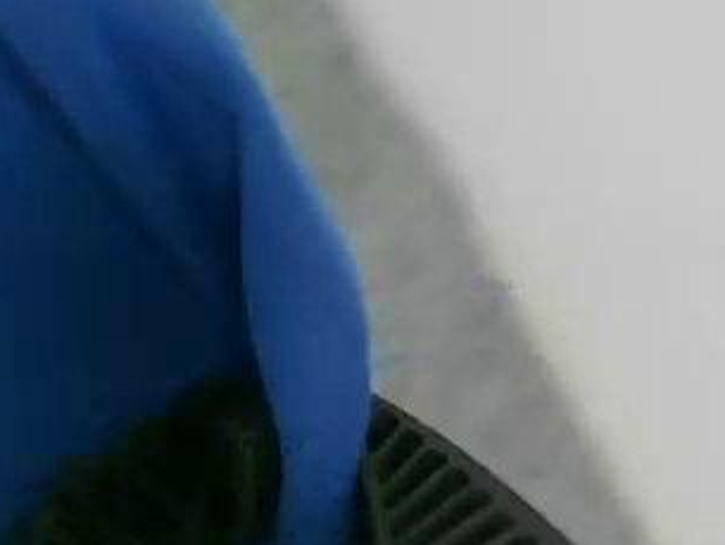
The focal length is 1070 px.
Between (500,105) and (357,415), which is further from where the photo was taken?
(500,105)

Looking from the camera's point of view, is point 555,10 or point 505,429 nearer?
point 555,10

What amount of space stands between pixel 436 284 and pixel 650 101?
0.293 feet

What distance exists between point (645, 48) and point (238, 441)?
212 mm

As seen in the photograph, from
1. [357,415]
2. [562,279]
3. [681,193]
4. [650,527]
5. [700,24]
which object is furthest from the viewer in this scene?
[650,527]

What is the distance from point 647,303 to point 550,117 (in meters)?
0.073

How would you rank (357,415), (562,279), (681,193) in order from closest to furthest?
(357,415) → (681,193) → (562,279)

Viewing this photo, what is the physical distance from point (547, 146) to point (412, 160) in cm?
4.3

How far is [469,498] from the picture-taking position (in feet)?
0.361

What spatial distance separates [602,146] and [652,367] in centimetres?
8.9

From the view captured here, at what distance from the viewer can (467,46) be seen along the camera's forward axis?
0.318 meters

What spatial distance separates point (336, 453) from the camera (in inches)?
4.73

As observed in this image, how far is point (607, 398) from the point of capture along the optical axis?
385 millimetres

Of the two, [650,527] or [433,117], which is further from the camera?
[650,527]

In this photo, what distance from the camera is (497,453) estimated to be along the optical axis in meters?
0.361

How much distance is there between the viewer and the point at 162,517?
4.22 inches

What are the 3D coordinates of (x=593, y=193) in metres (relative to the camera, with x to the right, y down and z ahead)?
(0.072, -0.024, 0.332)

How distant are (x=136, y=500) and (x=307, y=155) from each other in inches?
8.03

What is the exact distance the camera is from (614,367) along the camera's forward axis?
37.5 centimetres

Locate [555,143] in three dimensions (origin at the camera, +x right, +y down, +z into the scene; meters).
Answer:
(0.059, -0.039, 0.327)

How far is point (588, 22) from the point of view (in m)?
0.296

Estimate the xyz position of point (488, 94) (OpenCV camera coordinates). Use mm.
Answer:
(39, -55, 326)

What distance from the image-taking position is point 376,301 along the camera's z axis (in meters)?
0.320
